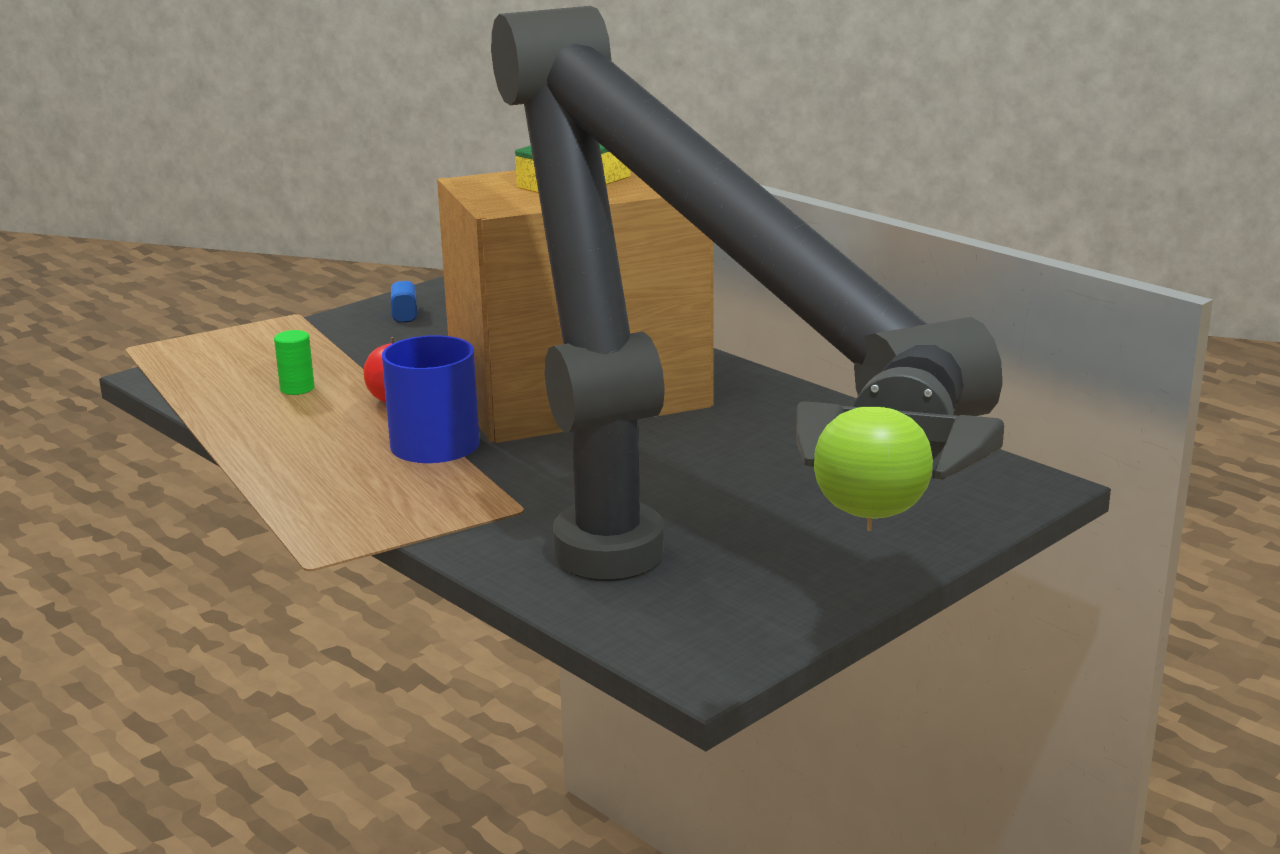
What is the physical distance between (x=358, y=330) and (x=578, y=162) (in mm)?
700

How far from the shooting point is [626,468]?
4.530ft

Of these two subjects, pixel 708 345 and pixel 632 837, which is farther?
pixel 632 837

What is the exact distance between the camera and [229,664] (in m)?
2.996

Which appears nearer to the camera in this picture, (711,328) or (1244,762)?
(711,328)

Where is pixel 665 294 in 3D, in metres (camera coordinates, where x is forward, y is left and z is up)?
(1.664, -0.026, 0.135)

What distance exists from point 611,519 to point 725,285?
68.2cm

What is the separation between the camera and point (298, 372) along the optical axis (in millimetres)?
1769

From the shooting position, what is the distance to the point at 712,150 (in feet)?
4.163

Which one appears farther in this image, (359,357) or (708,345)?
(359,357)

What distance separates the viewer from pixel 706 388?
1.724 meters

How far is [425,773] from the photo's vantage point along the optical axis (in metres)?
2.682

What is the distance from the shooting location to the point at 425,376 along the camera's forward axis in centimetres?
157.7

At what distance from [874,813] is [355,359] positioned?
88.1cm

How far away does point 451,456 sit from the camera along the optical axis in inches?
63.69

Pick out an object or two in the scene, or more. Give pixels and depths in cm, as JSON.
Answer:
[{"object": "charger", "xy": [403, 301], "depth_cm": 197.3}]

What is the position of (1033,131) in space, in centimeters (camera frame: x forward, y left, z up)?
(433.1, -104.3, 78.4)

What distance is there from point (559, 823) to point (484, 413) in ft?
3.590
